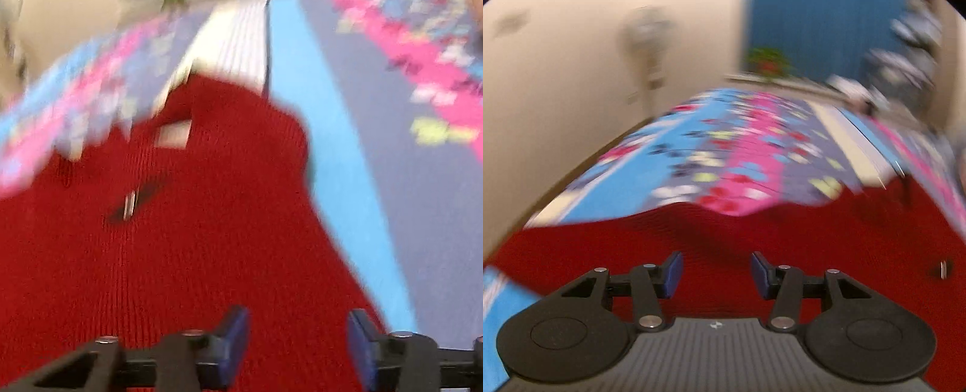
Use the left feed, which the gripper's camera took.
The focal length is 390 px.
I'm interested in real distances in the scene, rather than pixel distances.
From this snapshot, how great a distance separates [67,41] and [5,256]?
75.74 inches

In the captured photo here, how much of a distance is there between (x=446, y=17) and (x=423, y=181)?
0.756 m

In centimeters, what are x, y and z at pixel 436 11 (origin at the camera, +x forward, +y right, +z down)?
(89.9, 51.2, -52.2)

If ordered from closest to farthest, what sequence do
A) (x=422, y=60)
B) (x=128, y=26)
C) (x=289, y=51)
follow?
1. (x=422, y=60)
2. (x=289, y=51)
3. (x=128, y=26)

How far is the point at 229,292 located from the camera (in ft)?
0.882

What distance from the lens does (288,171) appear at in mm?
353

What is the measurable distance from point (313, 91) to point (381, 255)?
0.344 metres

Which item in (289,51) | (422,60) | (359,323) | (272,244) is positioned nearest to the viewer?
(359,323)

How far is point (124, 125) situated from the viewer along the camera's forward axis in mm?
598

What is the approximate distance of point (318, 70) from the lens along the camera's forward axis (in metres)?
0.635

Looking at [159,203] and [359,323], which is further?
[159,203]

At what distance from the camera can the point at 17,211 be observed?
43.6 centimetres

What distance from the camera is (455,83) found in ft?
1.701

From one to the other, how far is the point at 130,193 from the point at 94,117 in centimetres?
37.2

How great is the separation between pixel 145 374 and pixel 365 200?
0.948 feet

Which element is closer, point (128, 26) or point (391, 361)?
point (391, 361)

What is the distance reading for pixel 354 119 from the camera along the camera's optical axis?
46.9 cm

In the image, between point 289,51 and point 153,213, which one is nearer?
point 153,213

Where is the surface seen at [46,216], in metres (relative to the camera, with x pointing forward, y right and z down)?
(0.410, -0.224, 0.020)

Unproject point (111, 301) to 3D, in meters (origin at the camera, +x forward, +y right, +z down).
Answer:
(0.281, -0.101, 0.078)

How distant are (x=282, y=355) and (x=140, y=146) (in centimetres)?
33.0

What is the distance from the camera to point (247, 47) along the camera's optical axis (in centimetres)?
83.1

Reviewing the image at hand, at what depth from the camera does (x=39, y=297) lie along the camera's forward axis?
307mm
